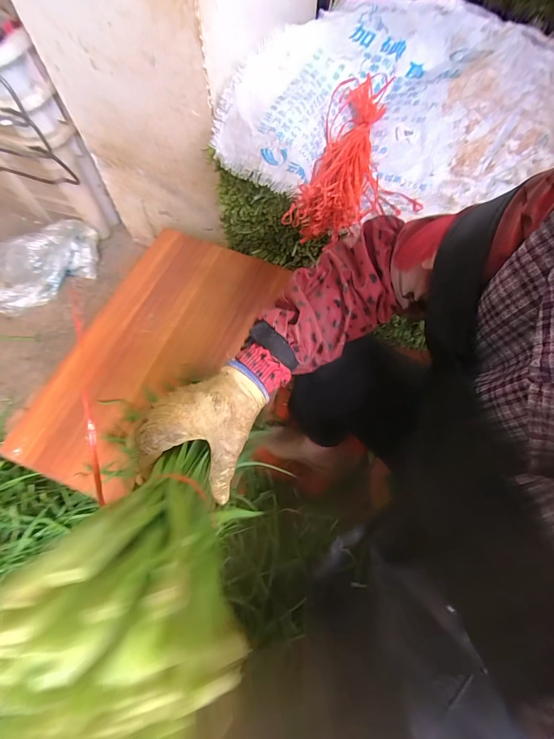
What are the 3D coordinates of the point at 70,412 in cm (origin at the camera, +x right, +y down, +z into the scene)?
(-35.9, 7.5, 55.2)

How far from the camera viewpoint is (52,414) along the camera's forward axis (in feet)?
1.79

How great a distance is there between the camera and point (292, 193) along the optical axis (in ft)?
1.92

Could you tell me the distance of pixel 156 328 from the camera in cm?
63.1

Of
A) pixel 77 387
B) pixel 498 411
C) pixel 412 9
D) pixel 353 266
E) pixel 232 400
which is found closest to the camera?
pixel 498 411

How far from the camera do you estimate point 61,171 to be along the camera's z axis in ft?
2.81

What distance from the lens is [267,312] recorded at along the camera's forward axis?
0.34 metres

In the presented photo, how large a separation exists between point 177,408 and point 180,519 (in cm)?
10.6

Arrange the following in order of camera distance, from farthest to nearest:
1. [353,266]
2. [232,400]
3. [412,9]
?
1. [412,9]
2. [353,266]
3. [232,400]

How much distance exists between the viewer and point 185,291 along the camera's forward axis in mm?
673

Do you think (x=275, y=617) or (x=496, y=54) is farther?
(x=496, y=54)

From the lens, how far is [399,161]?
0.69 meters

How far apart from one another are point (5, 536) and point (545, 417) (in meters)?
0.92

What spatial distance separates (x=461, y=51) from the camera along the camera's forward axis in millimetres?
839

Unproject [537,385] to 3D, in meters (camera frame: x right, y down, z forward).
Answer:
(0.155, 0.010, 0.189)

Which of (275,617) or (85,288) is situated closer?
(275,617)

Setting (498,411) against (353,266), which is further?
(353,266)

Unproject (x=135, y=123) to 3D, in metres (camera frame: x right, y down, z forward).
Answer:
(-0.316, -0.547, 0.705)

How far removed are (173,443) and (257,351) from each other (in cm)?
11.8

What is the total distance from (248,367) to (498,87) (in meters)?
0.95

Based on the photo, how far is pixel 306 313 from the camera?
0.33 meters

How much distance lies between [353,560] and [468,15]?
1386 millimetres

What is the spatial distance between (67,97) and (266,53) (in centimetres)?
46.1
